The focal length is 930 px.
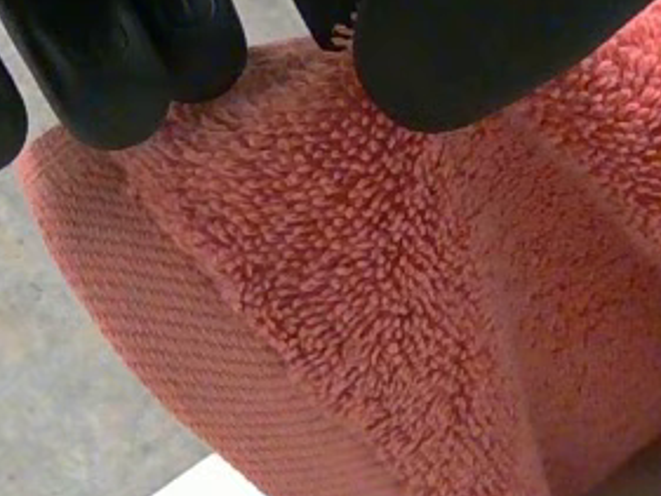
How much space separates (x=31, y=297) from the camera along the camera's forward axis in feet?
2.087

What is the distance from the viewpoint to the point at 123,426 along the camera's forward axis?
25.99 inches

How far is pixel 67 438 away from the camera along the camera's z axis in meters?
0.651

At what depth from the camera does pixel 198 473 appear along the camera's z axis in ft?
2.148

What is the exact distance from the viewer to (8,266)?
63.0cm
